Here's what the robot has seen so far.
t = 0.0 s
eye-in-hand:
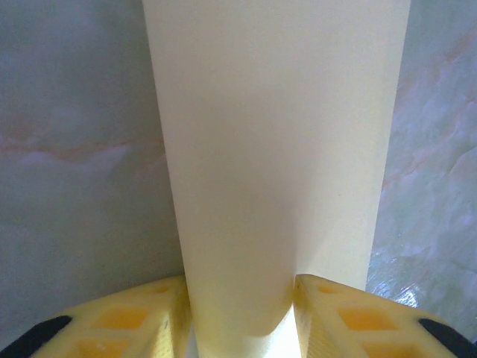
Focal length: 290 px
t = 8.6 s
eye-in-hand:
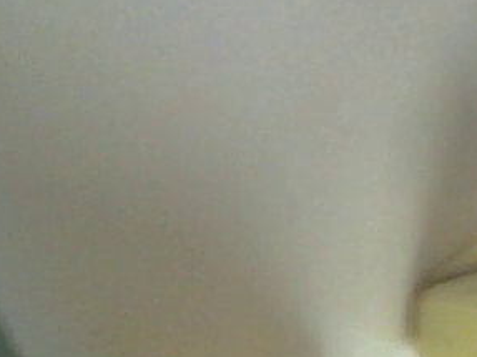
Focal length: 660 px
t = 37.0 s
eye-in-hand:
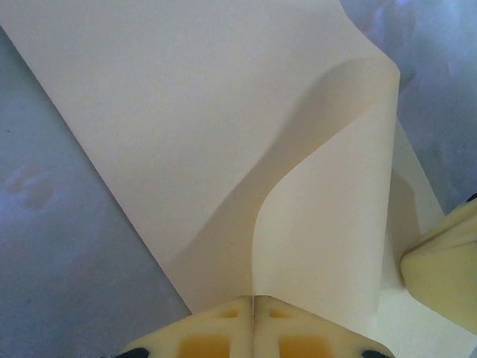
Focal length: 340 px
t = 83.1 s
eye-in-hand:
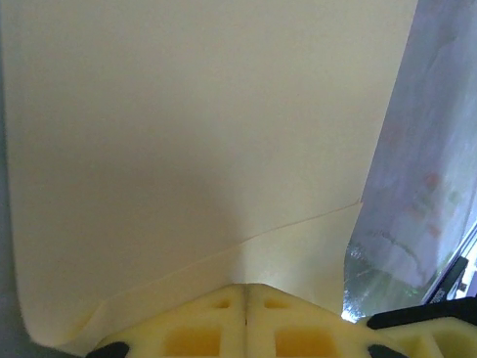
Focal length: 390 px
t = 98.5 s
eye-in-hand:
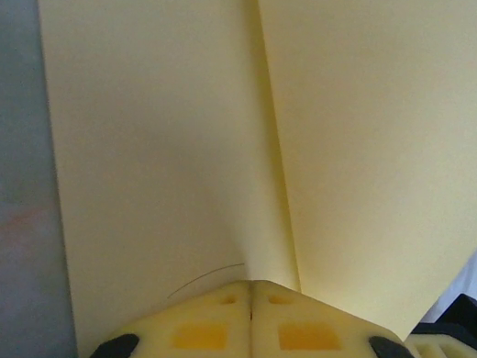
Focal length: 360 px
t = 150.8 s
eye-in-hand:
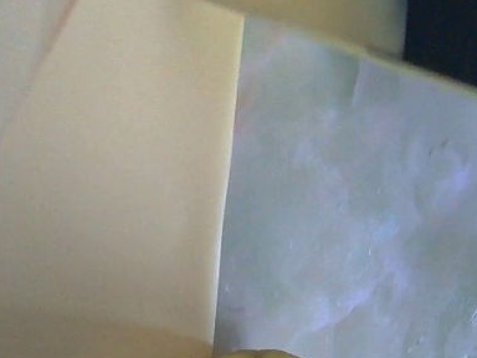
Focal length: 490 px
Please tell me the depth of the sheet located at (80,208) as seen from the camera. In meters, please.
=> 0.070 metres.
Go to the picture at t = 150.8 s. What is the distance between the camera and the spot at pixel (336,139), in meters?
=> 0.103 metres.
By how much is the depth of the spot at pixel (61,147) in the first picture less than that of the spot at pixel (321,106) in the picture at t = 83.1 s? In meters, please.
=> 0.028 metres.
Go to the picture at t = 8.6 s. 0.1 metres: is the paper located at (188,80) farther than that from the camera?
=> No.
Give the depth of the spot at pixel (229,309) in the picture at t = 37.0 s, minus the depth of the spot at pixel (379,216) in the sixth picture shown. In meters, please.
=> -0.035 metres.
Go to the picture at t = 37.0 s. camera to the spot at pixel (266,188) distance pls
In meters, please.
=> 0.100 metres.
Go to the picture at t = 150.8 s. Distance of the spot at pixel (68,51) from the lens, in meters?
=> 0.067 metres.
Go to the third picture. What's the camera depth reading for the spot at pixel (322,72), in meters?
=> 0.114 metres.
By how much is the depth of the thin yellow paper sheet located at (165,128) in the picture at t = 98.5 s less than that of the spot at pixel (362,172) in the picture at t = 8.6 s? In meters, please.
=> 0.036 metres.
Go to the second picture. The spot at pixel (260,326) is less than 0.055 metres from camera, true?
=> No.
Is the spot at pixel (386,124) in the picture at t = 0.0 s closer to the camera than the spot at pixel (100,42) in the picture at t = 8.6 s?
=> No.
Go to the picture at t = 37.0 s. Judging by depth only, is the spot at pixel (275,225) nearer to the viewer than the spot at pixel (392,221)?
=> Yes.
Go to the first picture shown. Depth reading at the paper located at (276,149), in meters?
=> 0.087 metres.
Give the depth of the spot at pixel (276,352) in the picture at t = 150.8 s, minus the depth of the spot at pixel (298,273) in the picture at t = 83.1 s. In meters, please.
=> -0.027 metres.
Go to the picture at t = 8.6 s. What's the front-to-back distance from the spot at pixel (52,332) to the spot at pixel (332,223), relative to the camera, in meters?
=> 0.025 metres.
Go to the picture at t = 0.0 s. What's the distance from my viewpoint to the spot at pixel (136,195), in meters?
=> 0.076 metres.
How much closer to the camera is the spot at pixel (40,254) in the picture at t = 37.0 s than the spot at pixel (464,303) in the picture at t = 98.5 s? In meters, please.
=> 0.099 metres.
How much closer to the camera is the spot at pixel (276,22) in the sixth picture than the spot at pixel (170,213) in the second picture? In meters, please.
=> 0.024 metres.
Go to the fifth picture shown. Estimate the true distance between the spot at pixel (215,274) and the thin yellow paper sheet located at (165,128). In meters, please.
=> 0.037 metres.
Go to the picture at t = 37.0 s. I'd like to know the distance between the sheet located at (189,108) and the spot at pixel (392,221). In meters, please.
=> 0.081 metres.
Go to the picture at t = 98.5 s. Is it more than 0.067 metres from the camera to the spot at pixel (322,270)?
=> Yes.
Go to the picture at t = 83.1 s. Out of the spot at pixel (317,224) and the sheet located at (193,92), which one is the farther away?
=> The spot at pixel (317,224).
